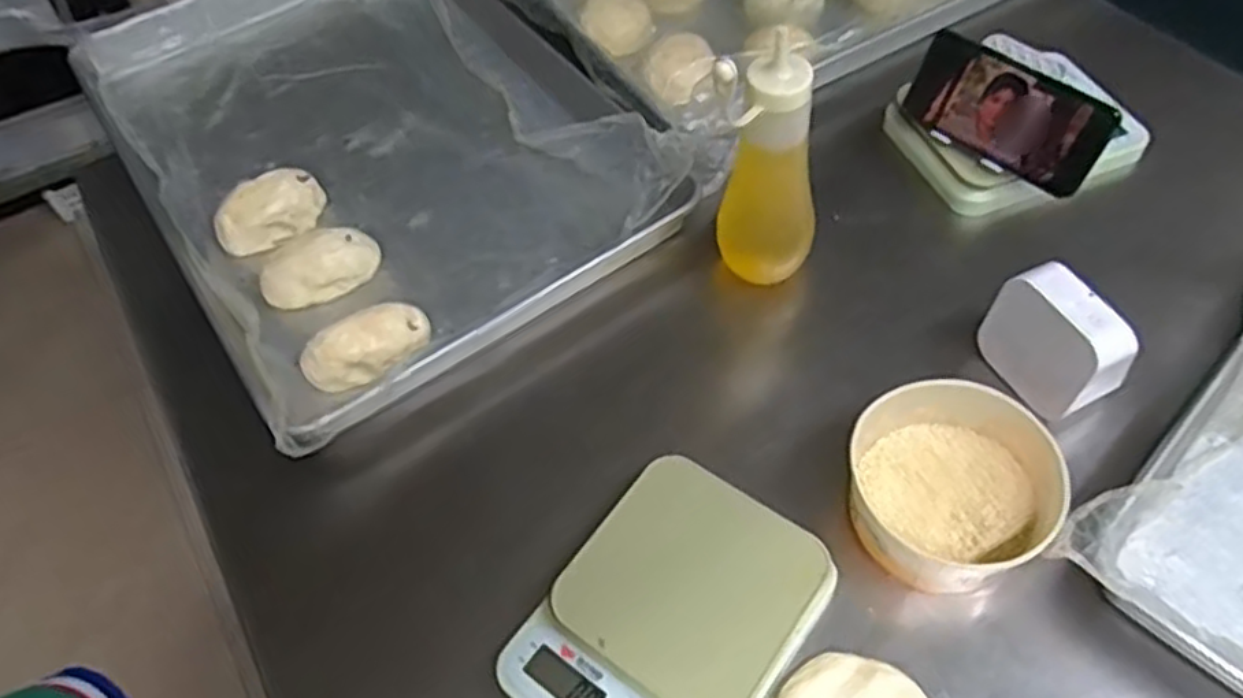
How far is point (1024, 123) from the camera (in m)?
0.712
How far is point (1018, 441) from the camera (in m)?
0.546
